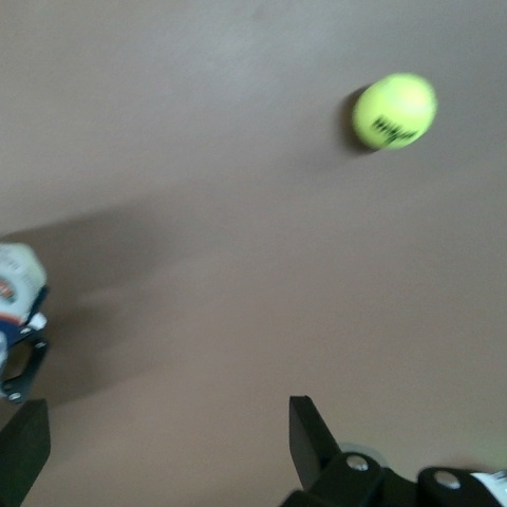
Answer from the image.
- Which side edge, right or left, would the tennis ball leave the frame through if it took the shortest horizontal path out?
- right
- If I push the tennis ball from its left side, will it move away from the centre or toward the centre of the photo?
- away from the centre
